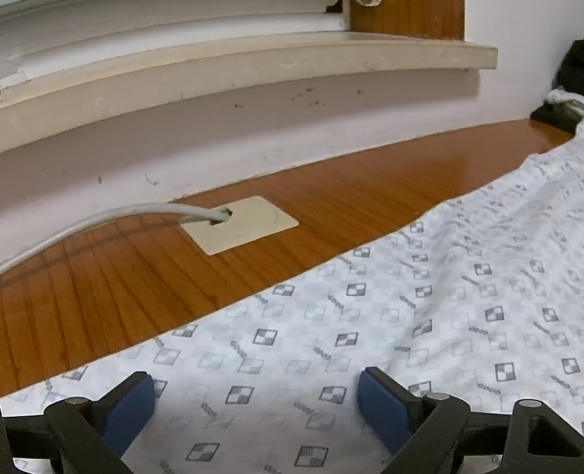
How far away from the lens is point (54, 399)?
0.463 ft

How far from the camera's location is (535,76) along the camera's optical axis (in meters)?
0.571

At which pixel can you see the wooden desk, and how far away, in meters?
(89, 285), 0.229 meters

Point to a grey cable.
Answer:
[20,258]

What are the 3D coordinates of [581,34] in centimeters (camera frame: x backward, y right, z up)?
(-63.6, 58.7, 41.8)

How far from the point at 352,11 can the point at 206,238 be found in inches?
13.30

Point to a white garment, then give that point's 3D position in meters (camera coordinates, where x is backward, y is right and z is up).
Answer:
(446,308), at (-0.188, 0.072, -0.032)

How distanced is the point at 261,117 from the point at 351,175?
0.090 m

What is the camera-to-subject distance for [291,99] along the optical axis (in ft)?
1.139

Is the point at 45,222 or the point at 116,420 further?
the point at 45,222

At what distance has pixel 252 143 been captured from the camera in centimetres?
34.3

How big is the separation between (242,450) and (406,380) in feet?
0.218

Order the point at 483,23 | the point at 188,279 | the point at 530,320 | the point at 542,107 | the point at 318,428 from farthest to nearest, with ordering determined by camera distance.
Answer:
the point at 542,107 → the point at 483,23 → the point at 188,279 → the point at 530,320 → the point at 318,428

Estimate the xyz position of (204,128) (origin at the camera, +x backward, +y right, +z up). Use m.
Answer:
(-0.313, -0.066, 0.084)

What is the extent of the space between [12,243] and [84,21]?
0.191 m

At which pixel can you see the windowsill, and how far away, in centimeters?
[190,70], 24.6 centimeters

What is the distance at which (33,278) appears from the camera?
235 millimetres

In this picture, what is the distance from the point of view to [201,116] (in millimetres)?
307

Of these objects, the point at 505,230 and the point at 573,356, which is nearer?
the point at 573,356

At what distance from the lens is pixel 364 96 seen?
390 mm

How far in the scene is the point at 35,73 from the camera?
0.282m
